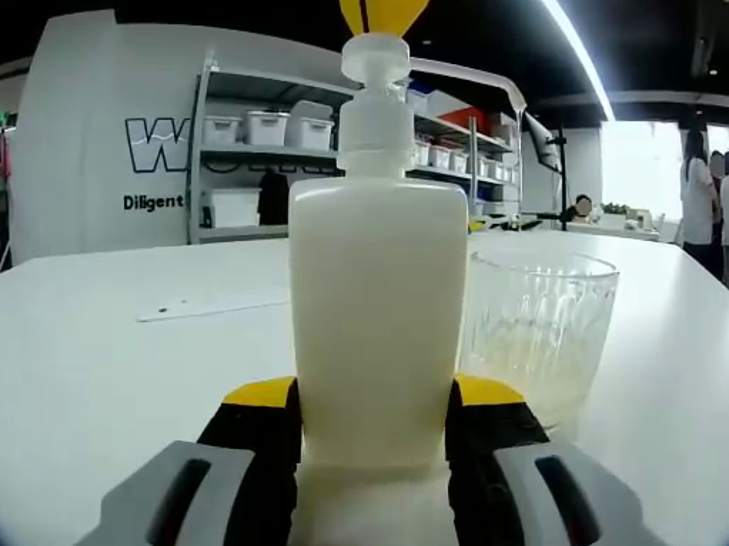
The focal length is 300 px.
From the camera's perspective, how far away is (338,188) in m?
0.09

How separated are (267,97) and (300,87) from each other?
34.2 centimetres

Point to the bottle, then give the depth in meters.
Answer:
(377, 318), 0.092 meters

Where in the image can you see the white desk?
(77, 361)

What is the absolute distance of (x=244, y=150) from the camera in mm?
1727

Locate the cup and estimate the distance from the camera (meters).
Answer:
(539,334), 0.107 meters

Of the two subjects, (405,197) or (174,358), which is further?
(174,358)

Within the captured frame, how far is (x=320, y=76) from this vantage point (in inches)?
98.87

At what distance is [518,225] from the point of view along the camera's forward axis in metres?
1.45

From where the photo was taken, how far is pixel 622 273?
17.19 inches

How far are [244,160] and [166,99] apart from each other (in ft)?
2.99

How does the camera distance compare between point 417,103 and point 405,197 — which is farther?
point 417,103

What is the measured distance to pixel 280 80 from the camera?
5.783ft

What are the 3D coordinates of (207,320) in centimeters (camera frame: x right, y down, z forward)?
(-15.6, 4.9, 27.0)

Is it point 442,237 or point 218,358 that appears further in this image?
point 218,358

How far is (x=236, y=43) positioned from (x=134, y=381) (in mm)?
2922

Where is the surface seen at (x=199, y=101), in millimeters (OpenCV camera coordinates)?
(-1050, -1045, 1464)

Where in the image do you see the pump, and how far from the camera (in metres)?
(375, 97), 0.096 metres

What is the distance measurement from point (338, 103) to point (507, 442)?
274.3 centimetres

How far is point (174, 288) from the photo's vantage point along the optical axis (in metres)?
0.37

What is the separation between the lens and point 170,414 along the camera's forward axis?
0.427ft
